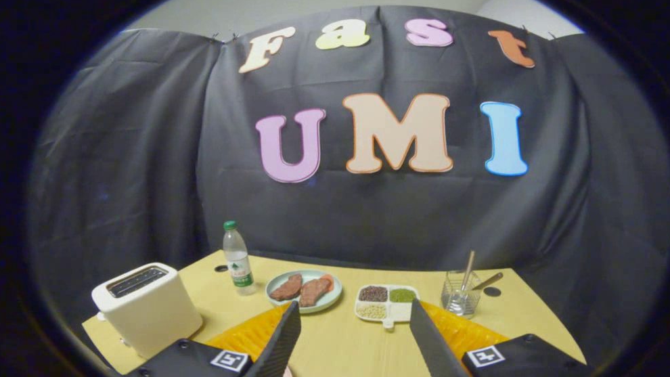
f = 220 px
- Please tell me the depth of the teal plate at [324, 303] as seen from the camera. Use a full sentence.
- From where the picture was taken, the teal plate at [324, 303] is about 451 mm away.
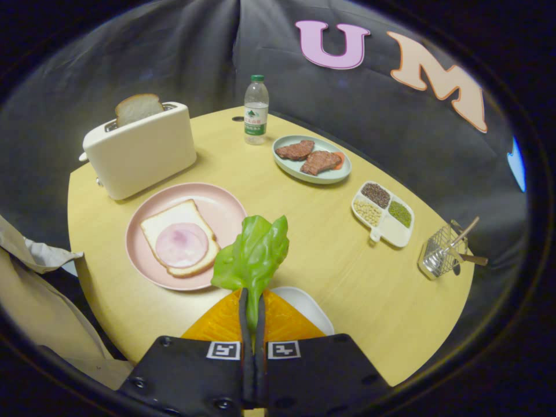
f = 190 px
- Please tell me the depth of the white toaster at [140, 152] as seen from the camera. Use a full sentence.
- From where the picture was taken, the white toaster at [140, 152] is about 265 mm away.
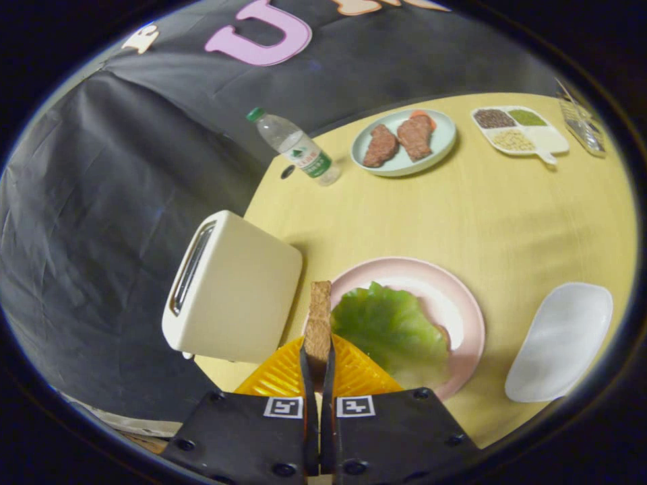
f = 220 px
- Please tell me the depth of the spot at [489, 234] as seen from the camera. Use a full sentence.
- From where the picture was taken, the spot at [489, 234] is about 203 mm away.
